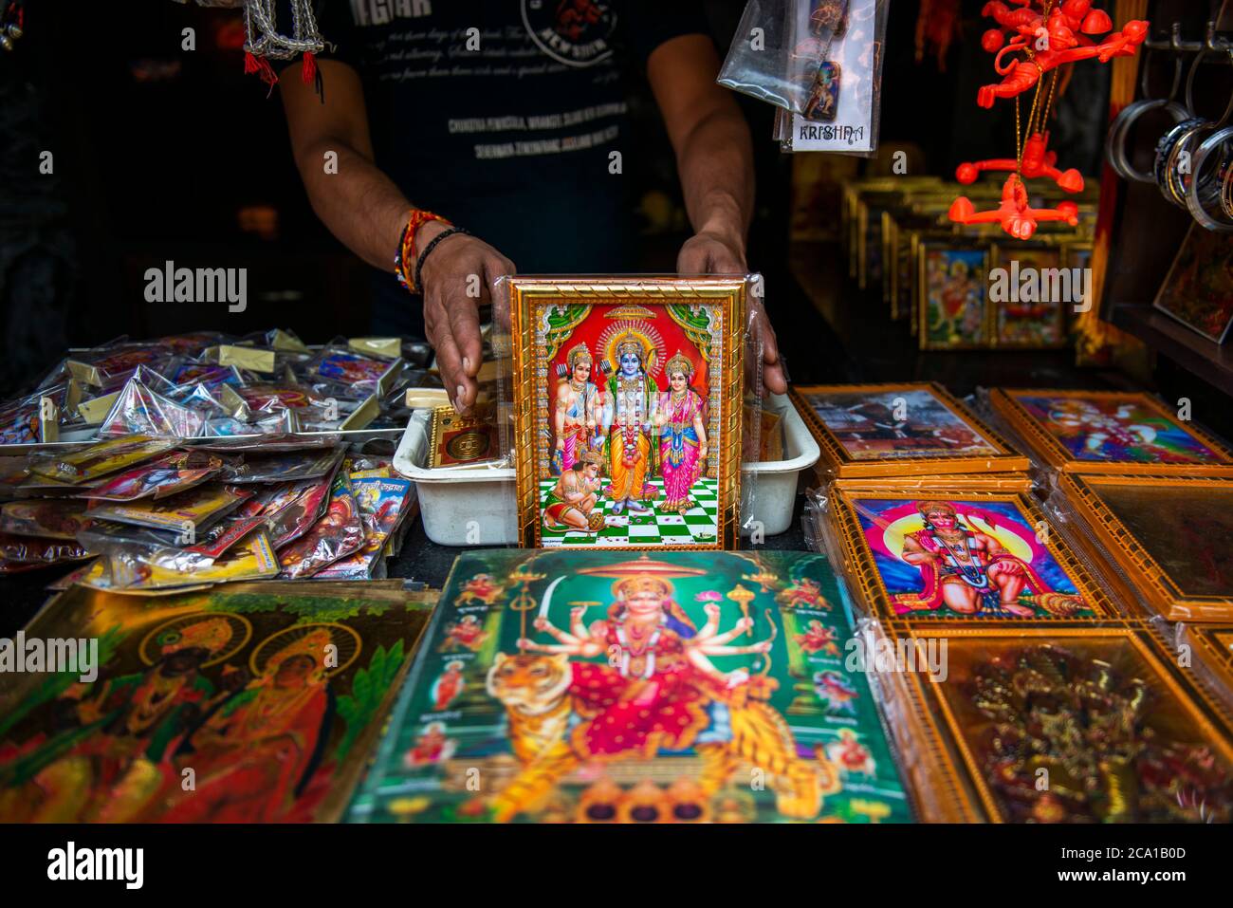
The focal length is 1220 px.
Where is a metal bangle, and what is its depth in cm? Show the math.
Pixel: (1169, 159)
Endpoints: (1163, 195), (1184, 120)
Size in the image = sqrt((1184 - 1163)^2 + (195 - 120)^2) = 78 px
True size: about 6.4 cm
Depth = focal length * true size / size in the image = 1220 * 6.4 / 78 = 100.1 cm
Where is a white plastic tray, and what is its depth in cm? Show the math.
Pixel: (497, 495)
Endpoints: (419, 495), (815, 461)
Size in the image = sqrt((815 - 419)^2 + (495 - 461)^2) = 397 px
True size: about 28.4 cm
Depth = focal length * true size / size in the image = 1220 * 28.4 / 397 = 87.3 cm
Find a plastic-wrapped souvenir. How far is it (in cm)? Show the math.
Pixel: (193, 574)
Endpoints: (81, 582), (278, 559)
Size in the image = sqrt((278 - 81)^2 + (582 - 559)^2) = 198 px
True size: about 13.1 cm
Depth = focal length * true size / size in the image = 1220 * 13.1 / 198 = 80.7 cm
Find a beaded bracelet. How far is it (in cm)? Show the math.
Pixel: (410, 247)
Endpoints: (401, 283), (423, 210)
Size in the image = sqrt((423 - 401)^2 + (283 - 210)^2) = 76 px
True size: about 6.0 cm
Depth = focal length * true size / size in the image = 1220 * 6.0 / 76 = 96.3 cm
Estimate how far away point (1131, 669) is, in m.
0.736
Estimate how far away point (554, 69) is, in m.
1.183
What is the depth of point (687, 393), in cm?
84.3
